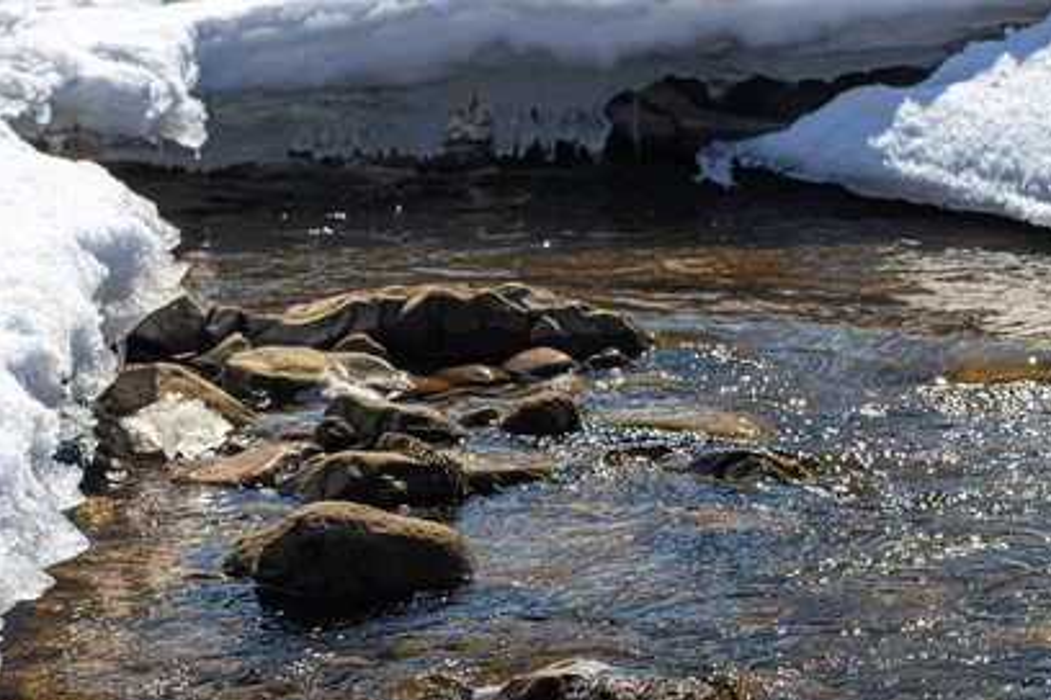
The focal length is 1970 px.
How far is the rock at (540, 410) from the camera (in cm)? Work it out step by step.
Edges: (499, 421), (582, 421)
Actual span ≈ 36.4 cm
Apparent span = 582 − 499 = 83 px
Depth = focal length × actual span ÷ apparent span = 1970 × 36.4 ÷ 83 = 864.0 cm
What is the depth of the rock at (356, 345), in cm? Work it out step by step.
Edges: (331, 347), (388, 357)
Actual span ≈ 29.0 cm
Apparent span = √((388 − 331)² + (357 − 347)²) = 58 px
Depth = focal length × actual span ÷ apparent span = 1970 × 29.0 ÷ 58 = 985.0 cm
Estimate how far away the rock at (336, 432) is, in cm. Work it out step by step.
Edges: (312, 439), (360, 440)
Actual span ≈ 20.9 cm
Apparent span = √((360 − 312)² + (440 − 439)²) = 48 px
Depth = focal length × actual span ÷ apparent span = 1970 × 20.9 ÷ 48 = 857.8 cm
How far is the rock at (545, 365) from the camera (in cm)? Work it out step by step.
Edges: (502, 366), (579, 363)
Actual span ≈ 38.4 cm
Apparent span = √((579 − 502)² + (366 − 363)²) = 77 px
Depth = focal length × actual span ÷ apparent span = 1970 × 38.4 ÷ 77 = 982.4 cm
